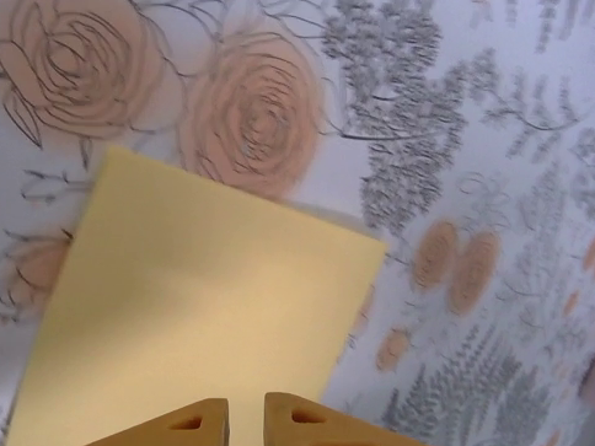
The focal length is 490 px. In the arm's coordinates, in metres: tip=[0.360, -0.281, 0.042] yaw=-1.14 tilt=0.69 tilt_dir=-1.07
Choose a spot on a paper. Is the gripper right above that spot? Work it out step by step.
Paper: pixel (202, 290)
Where the gripper would land: (165, 348)
Offset right in the picture ≈ 0.011 m
Offset up in the picture ≈ 0.012 m
Picture right, in the arm's axes = (cos(yaw), sin(yaw)) = (cos(-1.14), sin(-1.14)) = (0.418, -0.909)
Picture up, in the arm's axes = (-sin(yaw), cos(yaw)) = (0.909, 0.418)
Move = offset right · picture right + offset up · picture up = 0.011 · (0.418, -0.909) + 0.012 · (0.909, 0.418) = (0.016, -0.005) m
Target = tip + move = (0.360, -0.281) + (0.016, -0.005) = (0.376, -0.286) m
Length of the move = √(0.016² + (-0.005)²) = 0.017 m
Lined up (within 0.02 m)? 0.017 < 0.02, so yes
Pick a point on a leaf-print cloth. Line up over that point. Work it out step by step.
Leaf-print cloth: pixel (427, 96)
Where the gripper would land: (165, 348)
Offset right in the picture ≈ 0.095 m
Offset up in the picture ≈ 0.050 m
Picture right, in the arm's axes = (cos(yaw), sin(yaw)) = (cos(-1.14), sin(-1.14)) = (0.418, -0.909)
Picture up, in the arm's axes = (-sin(yaw), cos(yaw)) = (0.909, 0.418)
Move = offset right · picture right + offset up · picture up = 0.095 · (0.418, -0.909) + 0.050 · (0.909, 0.418) = (0.085, -0.065) m
Target = tip + move = (0.360, -0.281) + (0.085, -0.065) = (0.445, -0.346) m
Length of the move = √(0.085² + (-0.065)²) = 0.107 m
Lined up before moving (within 0.02 m)? 0.107 ≥ 0.02, so no
